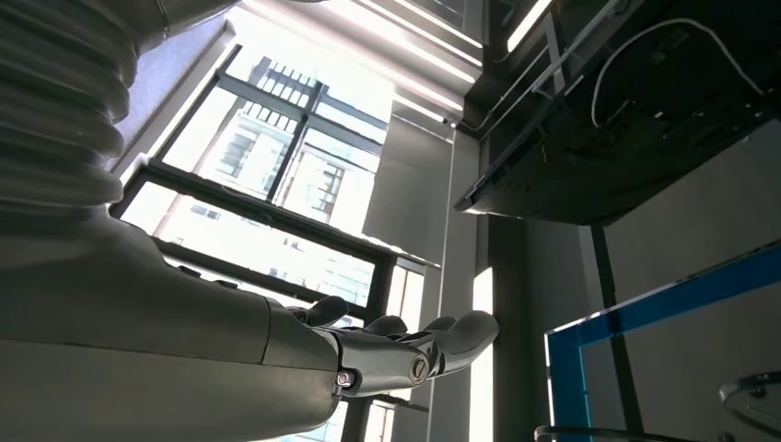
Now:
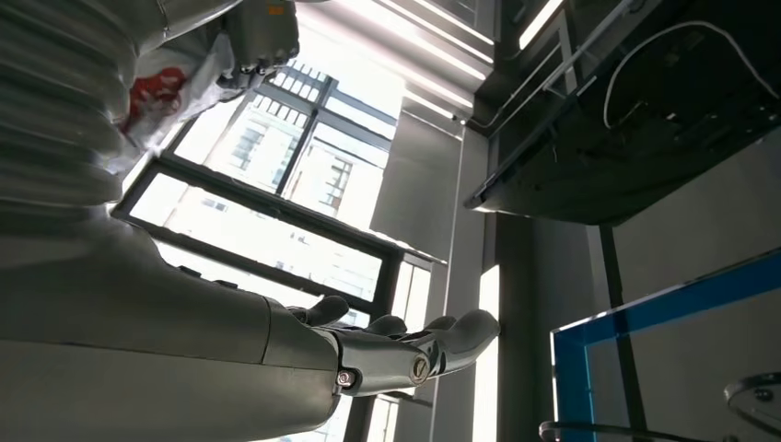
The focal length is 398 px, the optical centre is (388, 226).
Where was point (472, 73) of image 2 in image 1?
[461, 76]
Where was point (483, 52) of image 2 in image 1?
[472, 56]
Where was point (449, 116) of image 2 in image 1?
[440, 119]
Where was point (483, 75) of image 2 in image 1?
[472, 79]
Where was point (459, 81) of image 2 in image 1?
[448, 84]
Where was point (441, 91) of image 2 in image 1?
[431, 95]
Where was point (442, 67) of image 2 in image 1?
[432, 71]
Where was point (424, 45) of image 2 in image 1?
[413, 49]
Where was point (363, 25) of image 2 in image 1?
[352, 30]
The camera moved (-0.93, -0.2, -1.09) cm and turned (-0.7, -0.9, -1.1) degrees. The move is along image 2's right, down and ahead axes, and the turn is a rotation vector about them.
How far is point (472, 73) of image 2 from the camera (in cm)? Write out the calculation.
Match in image 1: (461, 76)
Lens distortion: small
With the camera's turn undone = (461, 76) rotated by (0.7, 0.9, 1.1) degrees = (471, 71)
Shift in y = 71 - 73 = -2 px, too small to triangulate
Depth ≈ 285.3 cm
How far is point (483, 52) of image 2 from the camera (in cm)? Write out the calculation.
Match in image 1: (472, 56)
Lens distortion: small
With the camera's turn undone = (472, 56) rotated by (0.7, 0.9, 1.1) degrees = (482, 51)
Shift in x = 482 - 483 = -1 px, too small to triangulate
Depth ≈ 282.3 cm
